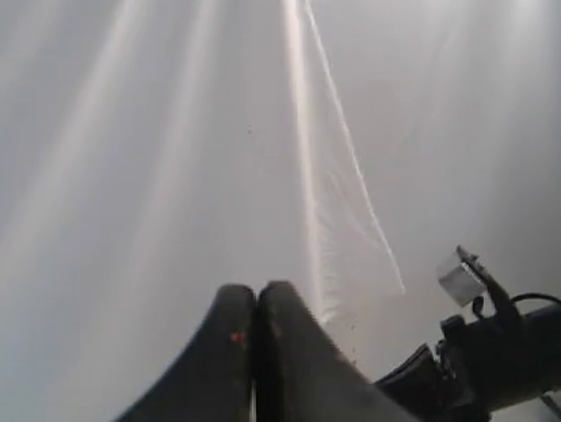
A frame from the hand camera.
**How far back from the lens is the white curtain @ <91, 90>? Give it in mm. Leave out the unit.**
700

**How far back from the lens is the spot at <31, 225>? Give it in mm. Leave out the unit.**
678

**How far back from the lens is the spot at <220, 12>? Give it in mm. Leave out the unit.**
766

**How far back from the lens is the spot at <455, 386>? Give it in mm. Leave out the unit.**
480

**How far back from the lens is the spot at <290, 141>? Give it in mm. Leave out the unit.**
804

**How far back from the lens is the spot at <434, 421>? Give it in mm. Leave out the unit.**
484

